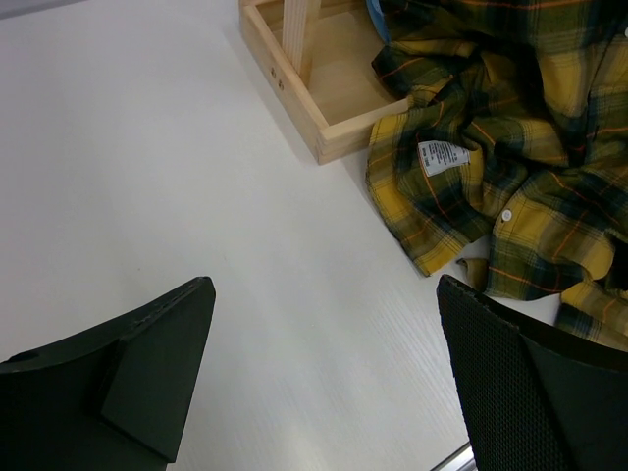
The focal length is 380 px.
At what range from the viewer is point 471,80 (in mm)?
439

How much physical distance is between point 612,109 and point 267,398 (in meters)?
0.433

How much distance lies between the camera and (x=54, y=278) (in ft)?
1.227

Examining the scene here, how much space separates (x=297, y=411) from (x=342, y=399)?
0.044 meters

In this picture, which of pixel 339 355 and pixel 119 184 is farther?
pixel 119 184

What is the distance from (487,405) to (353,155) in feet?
1.303

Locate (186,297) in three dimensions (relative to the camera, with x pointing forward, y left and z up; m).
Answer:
(0.121, 0.042, -0.020)

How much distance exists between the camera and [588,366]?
0.212 ft

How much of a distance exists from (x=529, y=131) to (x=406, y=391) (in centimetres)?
28.9

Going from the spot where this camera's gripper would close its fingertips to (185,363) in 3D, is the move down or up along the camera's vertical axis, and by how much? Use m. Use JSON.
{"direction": "down", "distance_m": 0.021}

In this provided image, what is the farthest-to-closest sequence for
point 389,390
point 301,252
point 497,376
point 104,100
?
point 104,100 → point 301,252 → point 389,390 → point 497,376

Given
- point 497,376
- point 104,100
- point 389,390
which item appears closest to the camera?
point 497,376

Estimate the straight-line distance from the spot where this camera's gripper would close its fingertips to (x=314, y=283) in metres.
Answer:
0.256

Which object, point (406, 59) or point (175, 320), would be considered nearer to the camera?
point (175, 320)

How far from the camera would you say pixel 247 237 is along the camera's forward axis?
41.4cm

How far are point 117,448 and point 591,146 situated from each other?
47.2 cm

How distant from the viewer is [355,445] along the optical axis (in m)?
0.348

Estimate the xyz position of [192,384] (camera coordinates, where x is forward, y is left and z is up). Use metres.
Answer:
(0.128, 0.043, -0.050)

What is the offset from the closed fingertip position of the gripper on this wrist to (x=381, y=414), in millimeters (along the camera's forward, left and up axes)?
(212, -58, -150)

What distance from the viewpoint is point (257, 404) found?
352 millimetres

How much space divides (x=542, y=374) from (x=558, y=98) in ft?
1.247

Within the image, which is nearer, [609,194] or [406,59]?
[609,194]

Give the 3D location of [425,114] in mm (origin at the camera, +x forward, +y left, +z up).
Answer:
(421, -117, 134)

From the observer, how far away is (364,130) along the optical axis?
1.440ft

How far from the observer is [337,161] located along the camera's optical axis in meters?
0.466

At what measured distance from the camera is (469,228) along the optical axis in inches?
16.68

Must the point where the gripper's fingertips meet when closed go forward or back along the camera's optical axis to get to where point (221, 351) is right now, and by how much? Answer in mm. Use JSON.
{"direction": "forward", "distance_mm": 217}
